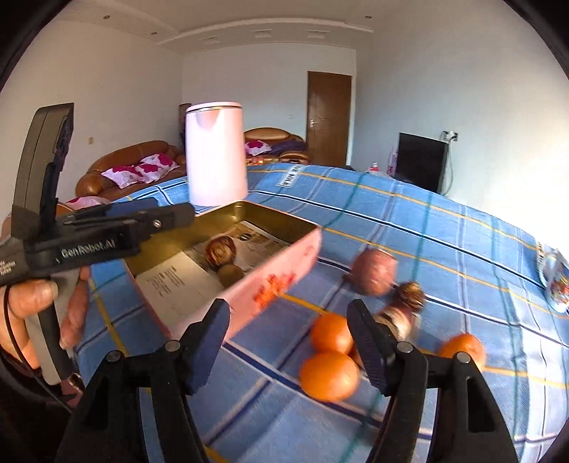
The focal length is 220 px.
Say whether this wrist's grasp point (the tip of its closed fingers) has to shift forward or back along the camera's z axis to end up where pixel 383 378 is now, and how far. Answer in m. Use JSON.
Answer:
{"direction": "back", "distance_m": 0.068}

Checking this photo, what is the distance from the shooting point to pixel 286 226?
0.29 meters

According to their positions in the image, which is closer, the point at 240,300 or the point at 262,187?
the point at 240,300

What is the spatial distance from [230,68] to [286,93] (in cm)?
125.8

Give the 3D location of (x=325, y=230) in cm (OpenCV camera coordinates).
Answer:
(6.0, -2.3, 34.1)

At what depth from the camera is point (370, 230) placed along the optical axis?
0.35 m

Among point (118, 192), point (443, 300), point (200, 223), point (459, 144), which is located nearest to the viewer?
point (443, 300)

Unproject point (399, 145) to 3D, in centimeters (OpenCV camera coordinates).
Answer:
(110.2, -97.6, 178.5)

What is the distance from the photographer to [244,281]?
0.17 m

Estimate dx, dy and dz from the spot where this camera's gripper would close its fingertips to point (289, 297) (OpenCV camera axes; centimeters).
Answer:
(0.1, 1.7, 8.9)

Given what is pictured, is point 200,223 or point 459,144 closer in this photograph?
point 200,223

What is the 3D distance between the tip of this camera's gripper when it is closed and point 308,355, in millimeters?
62

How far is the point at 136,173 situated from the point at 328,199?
7.771 feet

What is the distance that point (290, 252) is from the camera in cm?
21.0

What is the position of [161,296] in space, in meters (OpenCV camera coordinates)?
(-0.136, 0.056, 0.205)

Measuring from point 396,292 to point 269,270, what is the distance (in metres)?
0.13

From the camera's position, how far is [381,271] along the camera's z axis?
196 mm

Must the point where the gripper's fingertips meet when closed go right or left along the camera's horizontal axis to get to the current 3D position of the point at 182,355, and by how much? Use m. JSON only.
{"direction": "left", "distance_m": 0.040}

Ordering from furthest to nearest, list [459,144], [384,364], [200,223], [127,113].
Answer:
[127,113], [459,144], [200,223], [384,364]

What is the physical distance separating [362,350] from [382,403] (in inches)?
3.38

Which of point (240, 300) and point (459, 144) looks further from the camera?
point (459, 144)

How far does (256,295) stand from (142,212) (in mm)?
116

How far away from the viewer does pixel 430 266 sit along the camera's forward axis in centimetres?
26.1

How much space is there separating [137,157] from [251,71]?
2707 mm

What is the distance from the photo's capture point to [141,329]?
0.547ft

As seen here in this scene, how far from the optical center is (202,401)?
0.390ft

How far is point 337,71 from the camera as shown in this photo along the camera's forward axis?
320.2cm
